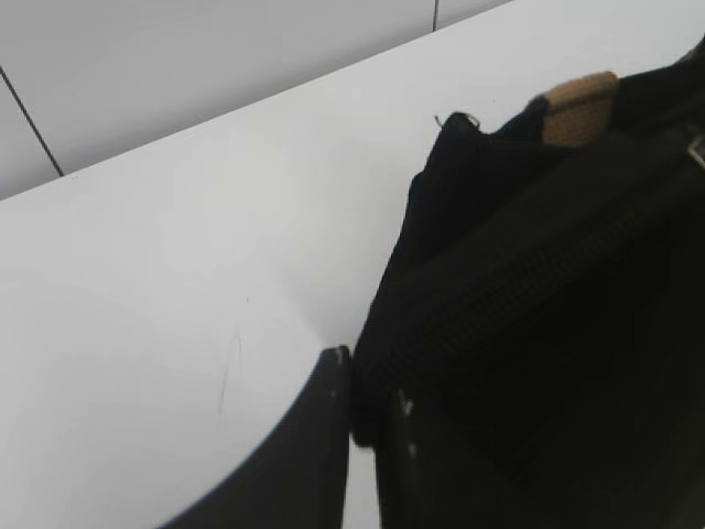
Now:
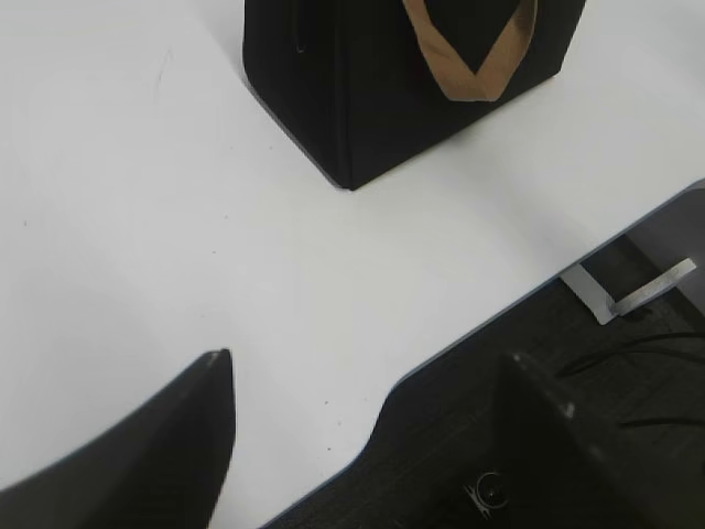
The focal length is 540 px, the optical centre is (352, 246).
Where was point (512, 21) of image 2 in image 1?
out of view
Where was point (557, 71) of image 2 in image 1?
out of view
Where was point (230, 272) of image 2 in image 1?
out of view
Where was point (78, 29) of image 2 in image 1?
[122, 311]
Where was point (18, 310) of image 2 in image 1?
out of view
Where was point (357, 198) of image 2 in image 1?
out of view
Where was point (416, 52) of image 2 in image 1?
out of view
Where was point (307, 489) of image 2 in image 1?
out of view
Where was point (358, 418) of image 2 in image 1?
out of view
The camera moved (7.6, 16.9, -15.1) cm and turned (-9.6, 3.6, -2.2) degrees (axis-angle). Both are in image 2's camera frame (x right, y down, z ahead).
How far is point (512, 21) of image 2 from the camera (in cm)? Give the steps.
Match in image 1: out of view, so can't triangulate
Estimated depth ≈ 39.1 cm
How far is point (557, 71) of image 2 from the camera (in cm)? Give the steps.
Match in image 1: out of view, so can't triangulate
Estimated depth ≈ 48.4 cm
